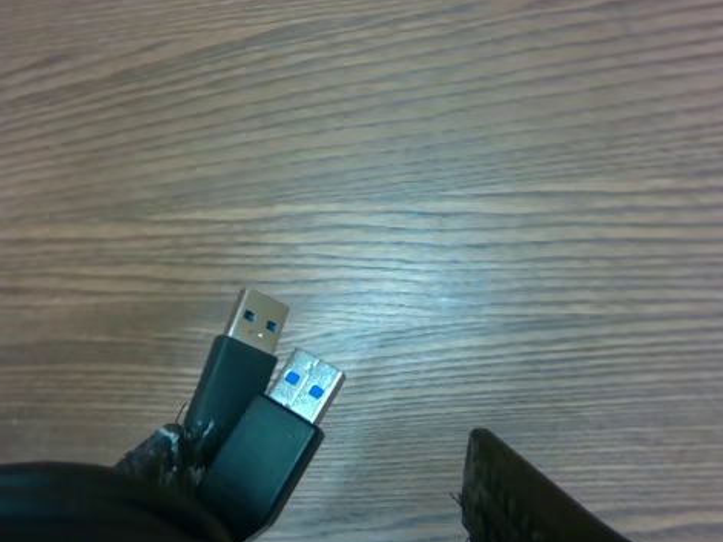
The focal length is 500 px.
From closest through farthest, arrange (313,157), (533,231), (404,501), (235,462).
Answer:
(235,462), (404,501), (533,231), (313,157)

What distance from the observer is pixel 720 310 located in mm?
254

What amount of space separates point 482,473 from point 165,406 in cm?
22.8

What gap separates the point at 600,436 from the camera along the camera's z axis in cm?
24.7

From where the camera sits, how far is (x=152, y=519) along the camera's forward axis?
0.065 metres

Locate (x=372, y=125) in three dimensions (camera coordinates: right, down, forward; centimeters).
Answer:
(0.6, -8.5, 29.1)

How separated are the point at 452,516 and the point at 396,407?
0.058 meters

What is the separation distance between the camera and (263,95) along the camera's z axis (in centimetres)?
30.1

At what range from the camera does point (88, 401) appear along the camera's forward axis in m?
0.273

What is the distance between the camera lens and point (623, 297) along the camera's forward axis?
25.9cm

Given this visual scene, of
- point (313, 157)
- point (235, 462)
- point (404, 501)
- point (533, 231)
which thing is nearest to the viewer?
point (235, 462)

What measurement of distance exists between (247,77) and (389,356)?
0.190 m

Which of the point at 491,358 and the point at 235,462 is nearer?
the point at 235,462

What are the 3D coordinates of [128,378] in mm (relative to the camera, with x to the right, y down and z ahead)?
(-131, 60, 273)

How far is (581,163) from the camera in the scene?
0.903ft

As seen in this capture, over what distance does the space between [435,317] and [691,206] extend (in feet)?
0.477

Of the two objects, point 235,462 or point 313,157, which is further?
point 313,157

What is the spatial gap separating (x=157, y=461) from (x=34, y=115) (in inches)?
12.93

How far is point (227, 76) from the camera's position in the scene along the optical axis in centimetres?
30.7

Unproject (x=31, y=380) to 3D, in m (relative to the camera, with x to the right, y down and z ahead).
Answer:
(-0.191, 0.063, 0.278)

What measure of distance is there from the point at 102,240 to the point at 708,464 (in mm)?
341

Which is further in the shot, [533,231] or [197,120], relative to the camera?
[197,120]

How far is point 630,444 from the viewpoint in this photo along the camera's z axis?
24.5 centimetres
